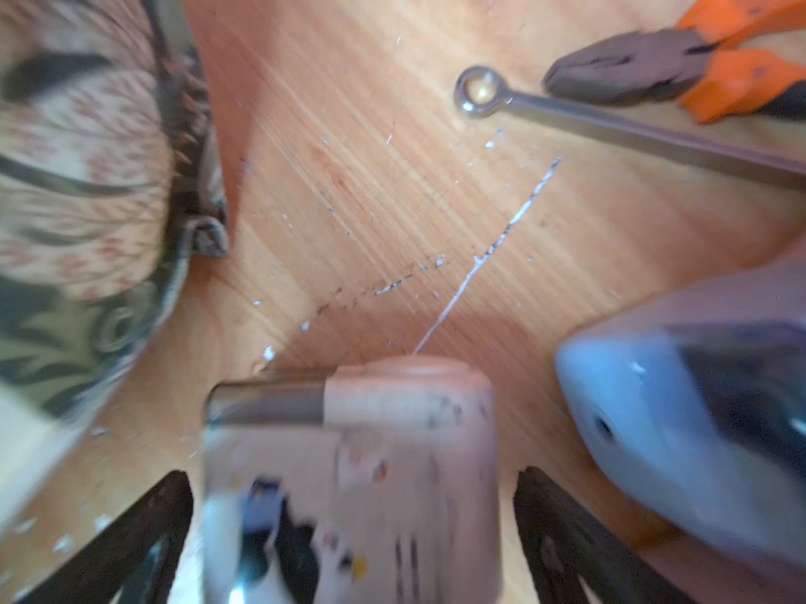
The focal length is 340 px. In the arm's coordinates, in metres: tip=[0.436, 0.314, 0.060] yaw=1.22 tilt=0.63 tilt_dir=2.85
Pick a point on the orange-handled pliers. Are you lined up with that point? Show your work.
Orange-handled pliers: pixel (746, 79)
Going straight down, the gripper lands at: (357, 488)
Error right in the image ≈ 0.146 m
Error up in the image ≈ 0.132 m
Image right, in the arm's axes = (cos(yaw), sin(yaw)) = (cos(1.22), sin(1.22)) = (0.344, 0.939)
Image up, in the arm's axes = (-sin(yaw), cos(yaw)) = (-0.939, 0.344)
Move = error right · image right + error up · image up = 0.146 · (0.344, 0.939) + 0.132 · (-0.939, 0.344) = (-0.074, 0.183) m
Target = tip + move = (0.436, 0.314) + (-0.074, 0.183) = (0.362, 0.497) m
Length of the move = √((-0.074)² + 0.183²) = 0.197 m
Lined up (within 0.02 m)? 0.197 ≥ 0.02, so no
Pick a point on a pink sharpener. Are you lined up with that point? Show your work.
Pink sharpener: pixel (405, 418)
Going straight down, the gripper lands at: (357, 488)
Error right in the image ≈ 0.013 m
Error up in the image ≈ 0.020 m
Image right, in the arm's axes = (cos(yaw), sin(yaw)) = (cos(1.22), sin(1.22)) = (0.344, 0.939)
Image up, in the arm's axes = (-sin(yaw), cos(yaw)) = (-0.939, 0.344)
Move = error right · image right + error up · image up = 0.013 · (0.344, 0.939) + 0.020 · (-0.939, 0.344) = (-0.014, 0.019) m
Target = tip + move = (0.436, 0.314) + (-0.014, 0.019) = (0.422, 0.333) m
Length of the move = √((-0.014)² + 0.019²) = 0.024 m
Lined up (within 0.02 m)? 0.024 ≥ 0.02, so no
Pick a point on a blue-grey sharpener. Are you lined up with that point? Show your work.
Blue-grey sharpener: pixel (693, 444)
Going straight down, the gripper lands at: (357, 488)
Error right in the image ≈ 0.086 m
Error up in the image ≈ 0.015 m
Image right, in the arm's axes = (cos(yaw), sin(yaw)) = (cos(1.22), sin(1.22)) = (0.344, 0.939)
Image up, in the arm's axes = (-sin(yaw), cos(yaw)) = (-0.939, 0.344)
Move = error right · image right + error up · image up = 0.086 · (0.344, 0.939) + 0.015 · (-0.939, 0.344) = (0.015, 0.086) m
Target = tip + move = (0.436, 0.314) + (0.015, 0.086) = (0.451, 0.400) m
Length of the move = √(0.015² + 0.086²) = 0.087 m
Lined up (within 0.02 m)? 0.087 ≥ 0.02, so no
